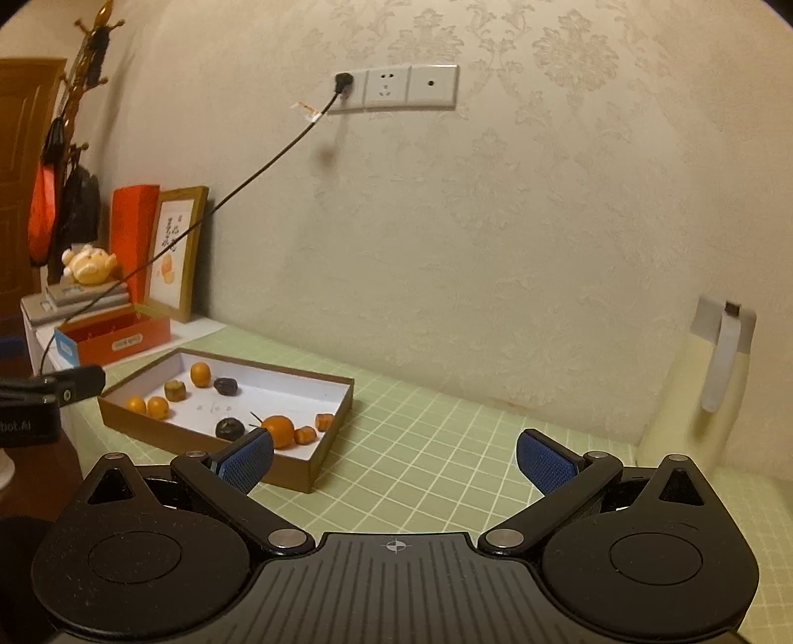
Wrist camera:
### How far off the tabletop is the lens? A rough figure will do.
289 millimeters

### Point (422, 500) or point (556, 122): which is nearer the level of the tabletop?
Point (422, 500)

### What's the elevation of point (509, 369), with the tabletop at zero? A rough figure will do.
62 millimeters

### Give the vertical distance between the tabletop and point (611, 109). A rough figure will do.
518 millimeters

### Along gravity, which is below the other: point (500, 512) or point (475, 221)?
Point (500, 512)

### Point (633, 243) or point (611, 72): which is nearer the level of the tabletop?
Point (633, 243)

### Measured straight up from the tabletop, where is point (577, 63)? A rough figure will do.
596 millimeters

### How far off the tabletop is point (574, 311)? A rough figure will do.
184 millimeters

